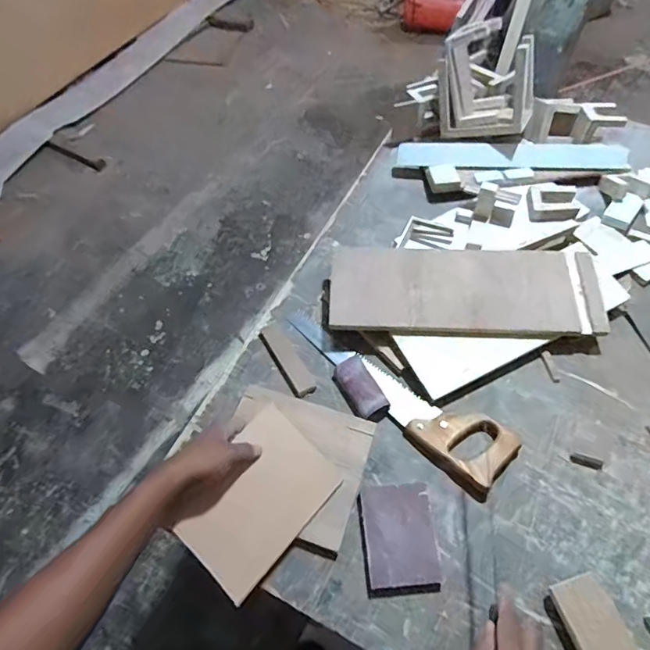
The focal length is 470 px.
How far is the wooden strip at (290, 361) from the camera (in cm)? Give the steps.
Edges: (266, 326), (308, 394)
Physical size ≈ 13.5 cm
Size in pixels = √((308 − 266)² + (394 − 326)²) = 80 px
Distance from the camera = focal length × physical size ÷ size in pixels = 470 × 13.5 ÷ 80 = 79.3 cm
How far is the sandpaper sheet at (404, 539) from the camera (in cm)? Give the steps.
Edges: (393, 484), (405, 594)
Physical size ≈ 14.9 cm
Size in pixels = √((405 − 393)² + (594 − 484)²) = 111 px
Distance from the camera = focal length × physical size ÷ size in pixels = 470 × 14.9 ÷ 111 = 63.1 cm
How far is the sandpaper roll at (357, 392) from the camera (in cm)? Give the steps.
Edges: (341, 361), (379, 421)
Physical size ≈ 11.1 cm
Size in pixels = √((379 − 341)² + (421 − 361)²) = 71 px
Distance from the camera = focal length × physical size ÷ size in pixels = 470 × 11.1 ÷ 71 = 73.5 cm
